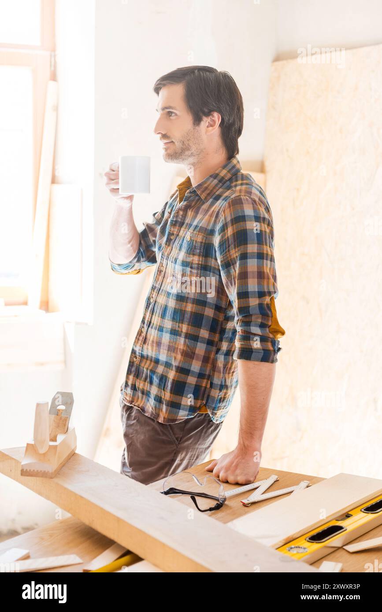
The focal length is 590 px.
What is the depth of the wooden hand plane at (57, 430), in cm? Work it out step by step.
Endpoints: (65, 391), (43, 477)
Physical size ≈ 17.0 cm
Size in pixels = √((65 - 43)² + (477 - 391)²) = 89 px
Distance from the camera = focal length × physical size / size in pixels = 590 × 17.0 / 89 = 112.7 cm
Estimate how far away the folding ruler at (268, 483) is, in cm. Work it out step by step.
Endpoints: (241, 501), (309, 482)
Physical size ≈ 15.3 cm
Size in pixels = √((309 - 241)² + (501 - 482)²) = 71 px
Distance from the camera = focal length × physical size / size in pixels = 590 × 15.3 / 71 = 127.1 cm
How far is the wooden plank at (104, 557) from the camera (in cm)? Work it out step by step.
Endpoints: (84, 571), (120, 546)
Physical size ≈ 7.4 cm
Size in pixels = √((120 - 84)² + (571 - 546)²) = 44 px
Distance from the camera = focal length × physical size / size in pixels = 590 × 7.4 / 44 = 99.2 cm
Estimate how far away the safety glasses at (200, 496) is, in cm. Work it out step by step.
Endpoints: (166, 479), (223, 506)
Physical size ≈ 13.7 cm
Size in pixels = √((223 - 166)² + (506 - 479)²) = 63 px
Distance from the camera = focal length × physical size / size in pixels = 590 × 13.7 / 63 = 128.3 cm
